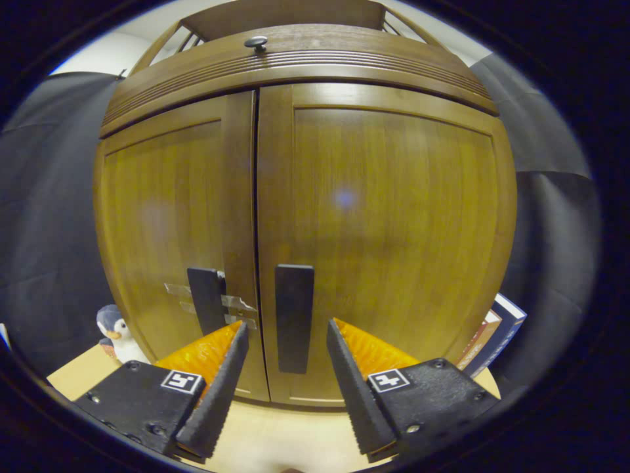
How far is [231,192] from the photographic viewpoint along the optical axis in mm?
177

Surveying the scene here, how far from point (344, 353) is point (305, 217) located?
120 mm

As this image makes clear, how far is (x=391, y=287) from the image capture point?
182 millimetres

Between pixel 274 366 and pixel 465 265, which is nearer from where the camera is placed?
pixel 465 265

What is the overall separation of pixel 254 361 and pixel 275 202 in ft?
0.797

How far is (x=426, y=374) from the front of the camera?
6.5 cm

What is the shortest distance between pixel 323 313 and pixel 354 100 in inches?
8.87

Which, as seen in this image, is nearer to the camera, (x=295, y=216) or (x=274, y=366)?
(x=295, y=216)

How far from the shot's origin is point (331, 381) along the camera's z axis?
8.97 inches

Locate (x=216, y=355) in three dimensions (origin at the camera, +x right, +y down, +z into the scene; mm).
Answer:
(-52, 76, 90)

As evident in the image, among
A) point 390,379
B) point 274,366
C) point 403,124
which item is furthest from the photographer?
point 274,366

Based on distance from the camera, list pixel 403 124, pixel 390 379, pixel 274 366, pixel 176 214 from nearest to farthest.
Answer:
pixel 390 379 → pixel 403 124 → pixel 176 214 → pixel 274 366

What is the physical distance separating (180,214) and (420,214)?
228 millimetres

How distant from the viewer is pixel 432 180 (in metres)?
0.157

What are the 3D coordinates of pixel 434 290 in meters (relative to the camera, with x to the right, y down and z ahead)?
(0.121, 0.058, 0.180)

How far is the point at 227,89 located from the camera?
0.497ft

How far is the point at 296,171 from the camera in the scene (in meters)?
0.166

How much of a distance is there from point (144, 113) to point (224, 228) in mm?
213

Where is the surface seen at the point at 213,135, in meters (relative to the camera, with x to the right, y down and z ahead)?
(-0.092, -0.110, 0.162)

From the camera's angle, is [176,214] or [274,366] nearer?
[176,214]

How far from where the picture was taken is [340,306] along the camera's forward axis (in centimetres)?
19.2

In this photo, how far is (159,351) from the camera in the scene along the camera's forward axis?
26.0cm

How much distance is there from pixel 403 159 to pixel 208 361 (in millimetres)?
209
